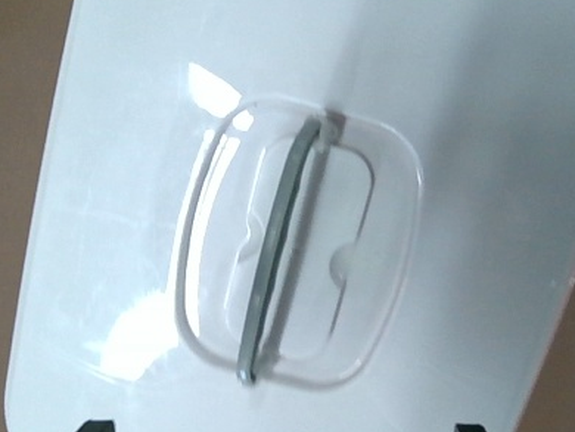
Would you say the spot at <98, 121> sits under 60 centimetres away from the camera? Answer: yep
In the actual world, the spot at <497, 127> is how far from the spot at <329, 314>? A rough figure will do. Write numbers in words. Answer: twelve centimetres
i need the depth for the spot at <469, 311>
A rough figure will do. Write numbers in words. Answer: twenty-seven centimetres
